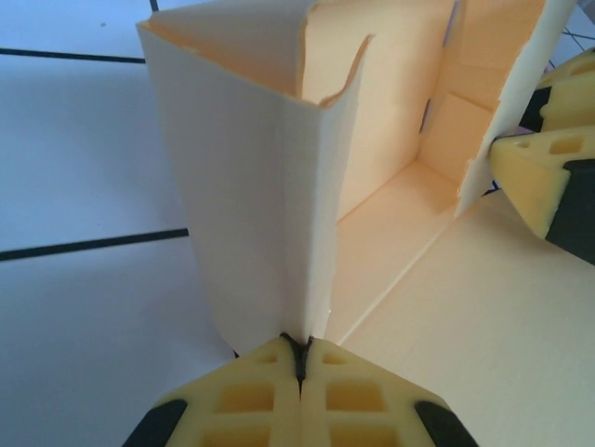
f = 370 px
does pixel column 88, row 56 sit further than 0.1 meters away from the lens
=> yes
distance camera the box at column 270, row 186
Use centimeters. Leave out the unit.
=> 7
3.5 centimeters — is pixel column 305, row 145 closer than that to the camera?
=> no
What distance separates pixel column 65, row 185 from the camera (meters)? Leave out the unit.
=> 0.15
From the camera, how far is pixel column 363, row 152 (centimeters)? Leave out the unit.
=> 16
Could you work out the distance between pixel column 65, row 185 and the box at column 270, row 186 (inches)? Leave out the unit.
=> 5
